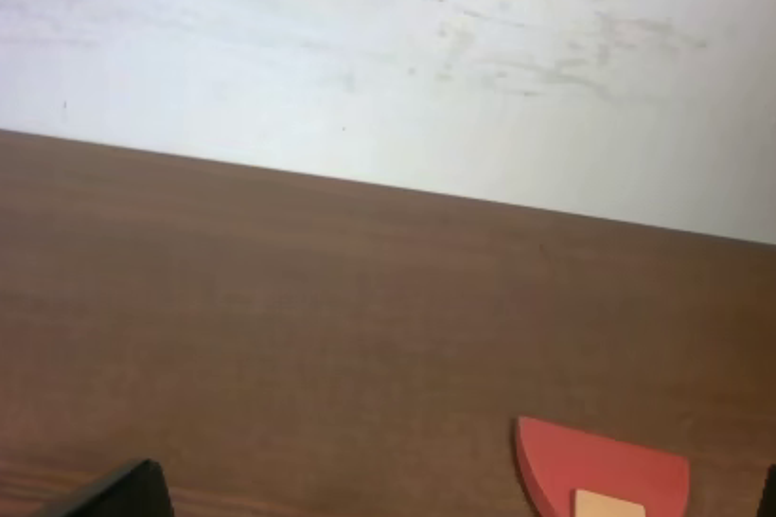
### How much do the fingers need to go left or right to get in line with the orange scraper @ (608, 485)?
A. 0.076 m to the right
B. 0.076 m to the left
A

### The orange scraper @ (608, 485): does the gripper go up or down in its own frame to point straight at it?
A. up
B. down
B

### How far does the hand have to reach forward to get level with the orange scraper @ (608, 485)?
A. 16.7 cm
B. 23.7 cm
A

